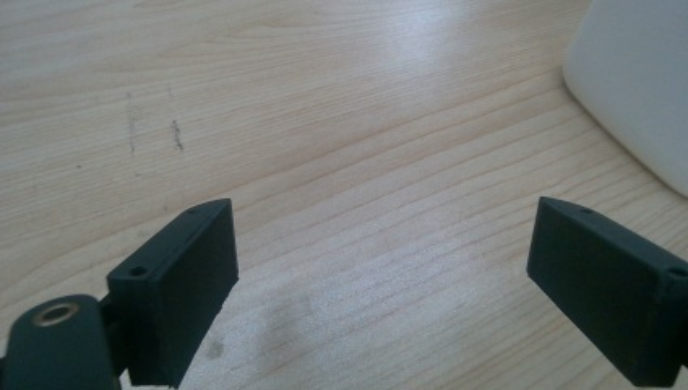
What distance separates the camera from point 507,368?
4.47 inches

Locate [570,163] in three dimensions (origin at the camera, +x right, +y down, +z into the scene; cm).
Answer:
(10.0, -1.4, 15.4)

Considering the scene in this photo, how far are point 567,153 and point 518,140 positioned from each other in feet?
0.07

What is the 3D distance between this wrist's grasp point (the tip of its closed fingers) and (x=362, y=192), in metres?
0.04

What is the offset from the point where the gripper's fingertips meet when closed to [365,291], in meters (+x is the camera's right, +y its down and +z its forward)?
(-0.002, 0.029, 0.015)

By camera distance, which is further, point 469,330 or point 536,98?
point 536,98

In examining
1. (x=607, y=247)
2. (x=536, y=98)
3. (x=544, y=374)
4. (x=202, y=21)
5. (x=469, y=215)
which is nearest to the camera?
(x=607, y=247)

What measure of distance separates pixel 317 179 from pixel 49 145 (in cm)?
12.9

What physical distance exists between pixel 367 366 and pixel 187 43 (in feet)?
0.63

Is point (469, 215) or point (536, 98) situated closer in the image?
point (469, 215)

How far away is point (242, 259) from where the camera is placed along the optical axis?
13.5 centimetres

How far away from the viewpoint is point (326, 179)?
0.498 feet

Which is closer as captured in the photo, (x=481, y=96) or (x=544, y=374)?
(x=544, y=374)

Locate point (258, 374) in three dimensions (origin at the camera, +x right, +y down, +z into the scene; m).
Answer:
(-0.028, 0.059, 0.115)

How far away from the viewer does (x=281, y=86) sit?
18.0 centimetres

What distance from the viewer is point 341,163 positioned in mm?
156

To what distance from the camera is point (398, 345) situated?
0.387ft

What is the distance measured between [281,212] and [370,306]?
5.2 cm

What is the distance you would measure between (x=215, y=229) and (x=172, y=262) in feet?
0.06

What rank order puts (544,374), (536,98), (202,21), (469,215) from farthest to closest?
1. (202,21)
2. (536,98)
3. (469,215)
4. (544,374)

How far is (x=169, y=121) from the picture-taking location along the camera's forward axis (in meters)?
0.17

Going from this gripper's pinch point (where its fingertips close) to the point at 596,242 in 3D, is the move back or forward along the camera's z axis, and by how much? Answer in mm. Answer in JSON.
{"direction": "back", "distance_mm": 38}

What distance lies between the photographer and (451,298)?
0.413 ft

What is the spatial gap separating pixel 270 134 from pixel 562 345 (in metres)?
0.14

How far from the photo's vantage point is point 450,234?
138mm

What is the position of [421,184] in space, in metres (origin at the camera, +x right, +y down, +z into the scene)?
(0.033, -0.004, 0.150)

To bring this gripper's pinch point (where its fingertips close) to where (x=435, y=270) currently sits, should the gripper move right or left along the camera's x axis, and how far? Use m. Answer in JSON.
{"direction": "right", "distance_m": 0.024}
